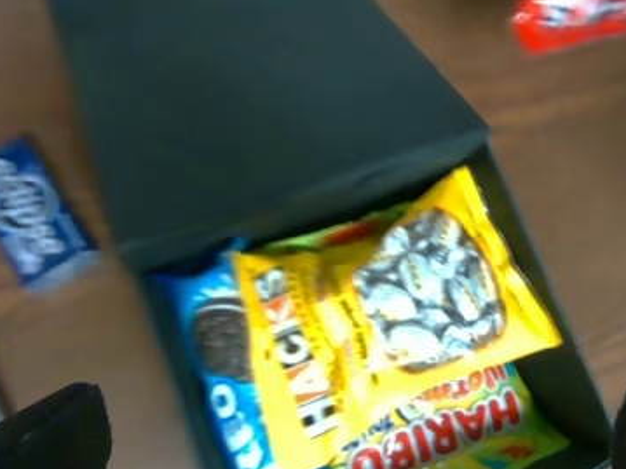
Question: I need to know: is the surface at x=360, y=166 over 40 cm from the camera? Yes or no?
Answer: no

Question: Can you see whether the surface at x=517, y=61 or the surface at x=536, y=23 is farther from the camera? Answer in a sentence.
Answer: Between the surface at x=517, y=61 and the surface at x=536, y=23, the greater distance from the camera belongs to the surface at x=517, y=61.

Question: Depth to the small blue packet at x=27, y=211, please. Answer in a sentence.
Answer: The estimated depth of the small blue packet at x=27, y=211 from the camera is 30.6 cm.

